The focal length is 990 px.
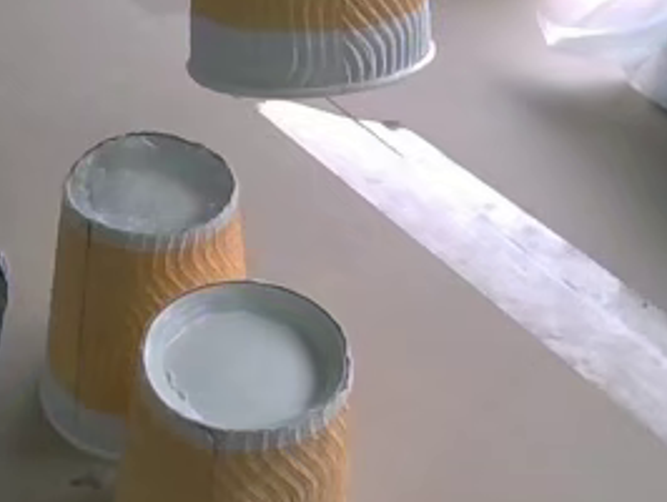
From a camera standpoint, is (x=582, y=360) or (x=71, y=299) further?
(x=582, y=360)

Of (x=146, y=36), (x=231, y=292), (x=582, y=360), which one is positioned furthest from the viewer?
(x=146, y=36)

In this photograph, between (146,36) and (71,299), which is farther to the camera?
(146,36)

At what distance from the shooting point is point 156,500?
9.68 inches

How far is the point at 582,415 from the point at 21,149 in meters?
0.262

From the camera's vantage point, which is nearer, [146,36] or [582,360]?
[582,360]

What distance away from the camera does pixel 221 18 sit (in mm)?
280

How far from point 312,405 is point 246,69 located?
100 mm

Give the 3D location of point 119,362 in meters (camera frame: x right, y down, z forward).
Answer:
(-0.064, 0.033, 0.296)

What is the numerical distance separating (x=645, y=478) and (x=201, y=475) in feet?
0.546

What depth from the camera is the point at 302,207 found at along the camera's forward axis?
429 mm

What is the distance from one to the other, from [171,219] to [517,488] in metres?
0.140

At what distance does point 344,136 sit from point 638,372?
0.178m

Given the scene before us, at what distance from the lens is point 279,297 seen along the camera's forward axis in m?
0.262

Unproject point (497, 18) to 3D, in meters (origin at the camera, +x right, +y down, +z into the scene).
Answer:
(0.100, -0.141, 0.604)

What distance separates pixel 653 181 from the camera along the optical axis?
0.482m

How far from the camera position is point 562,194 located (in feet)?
1.515

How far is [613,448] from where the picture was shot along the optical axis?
344 mm

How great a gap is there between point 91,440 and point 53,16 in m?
0.306

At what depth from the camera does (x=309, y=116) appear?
489 mm

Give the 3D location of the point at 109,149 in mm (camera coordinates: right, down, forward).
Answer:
(-70, -31, 305)

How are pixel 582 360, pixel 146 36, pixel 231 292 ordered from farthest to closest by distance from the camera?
1. pixel 146 36
2. pixel 582 360
3. pixel 231 292

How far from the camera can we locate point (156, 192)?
0.978ft
